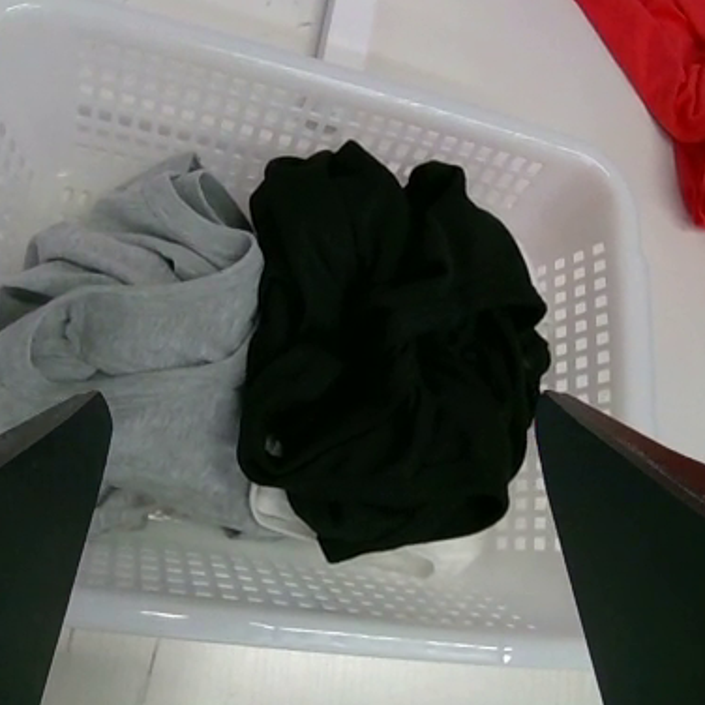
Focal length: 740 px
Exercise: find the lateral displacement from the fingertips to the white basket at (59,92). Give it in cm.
Left 13.2 cm.
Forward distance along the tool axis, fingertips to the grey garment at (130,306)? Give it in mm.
119 mm.
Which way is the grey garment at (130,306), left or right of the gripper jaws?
Left.
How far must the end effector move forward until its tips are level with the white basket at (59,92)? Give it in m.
0.234 m.
